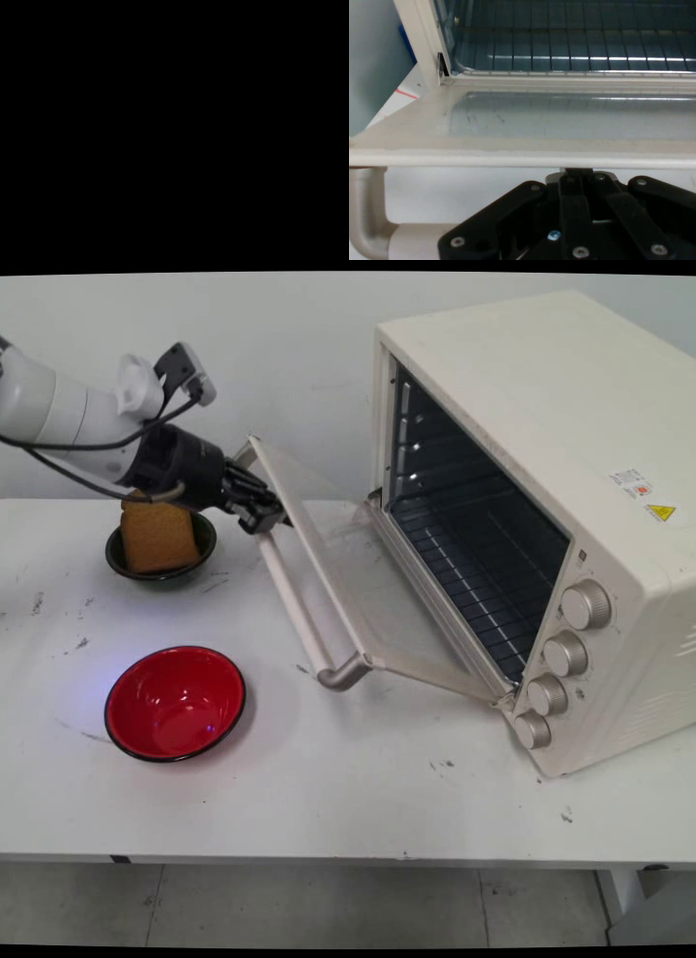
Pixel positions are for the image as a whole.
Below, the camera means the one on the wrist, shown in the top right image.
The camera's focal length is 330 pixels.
Input: Need to know the nearer one: the rack @ 577,51 or the spot at 465,207.
Output: the spot at 465,207
Input: Please tell me the depth of the spot at 655,35 as seen from the camera. Measure in cm.
Output: Depth: 44.2 centimeters.
Input: Need the closer of the spot at 636,84 and the spot at 376,57 to the camera.
Output: The spot at 636,84 is nearer the lens.
